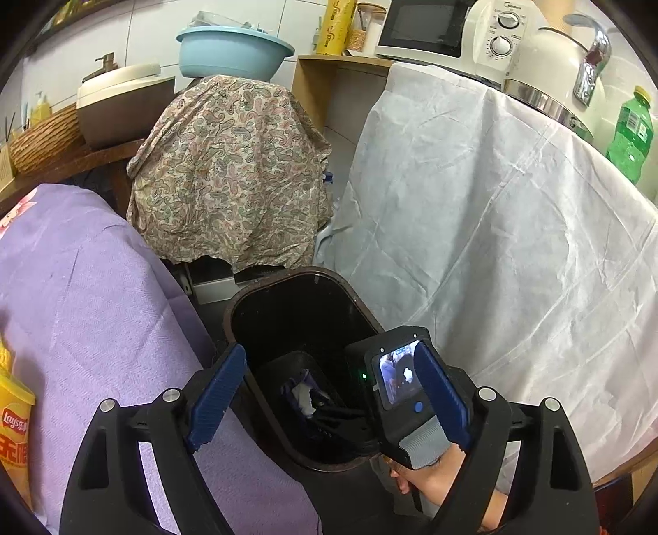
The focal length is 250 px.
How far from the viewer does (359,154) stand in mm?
484

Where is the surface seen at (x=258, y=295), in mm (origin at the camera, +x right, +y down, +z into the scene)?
(-115, 31, 391)

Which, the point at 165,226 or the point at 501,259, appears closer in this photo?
the point at 501,259

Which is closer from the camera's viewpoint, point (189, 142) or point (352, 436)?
point (352, 436)

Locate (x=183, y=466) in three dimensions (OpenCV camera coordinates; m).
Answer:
(-0.036, 0.047, 0.041)

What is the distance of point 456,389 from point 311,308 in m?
0.424

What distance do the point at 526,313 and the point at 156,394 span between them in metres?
0.353

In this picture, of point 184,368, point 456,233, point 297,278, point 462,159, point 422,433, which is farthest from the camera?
point 297,278

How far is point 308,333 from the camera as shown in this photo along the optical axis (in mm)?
571

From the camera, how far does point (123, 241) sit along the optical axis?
0.168m

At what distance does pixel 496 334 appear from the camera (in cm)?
26.5

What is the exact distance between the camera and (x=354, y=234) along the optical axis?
0.529 meters

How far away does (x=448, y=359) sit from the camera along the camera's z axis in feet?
1.235

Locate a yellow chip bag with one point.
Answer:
(12, 428)

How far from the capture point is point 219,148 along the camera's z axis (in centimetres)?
50.1

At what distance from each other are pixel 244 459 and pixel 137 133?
2.089 feet

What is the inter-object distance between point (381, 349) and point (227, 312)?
244mm

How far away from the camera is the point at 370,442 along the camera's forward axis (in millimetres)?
180
